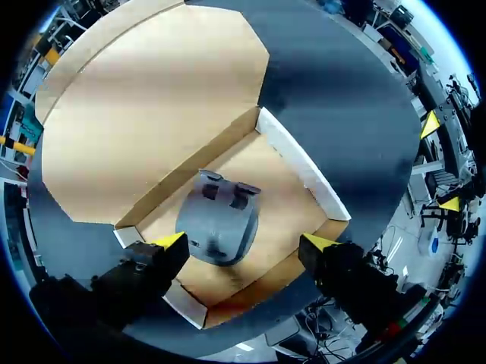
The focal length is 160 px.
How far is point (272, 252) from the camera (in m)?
0.16
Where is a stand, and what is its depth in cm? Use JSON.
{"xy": [219, 226], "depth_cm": 13.7}
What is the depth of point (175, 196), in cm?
15.9
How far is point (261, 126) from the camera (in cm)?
15.8
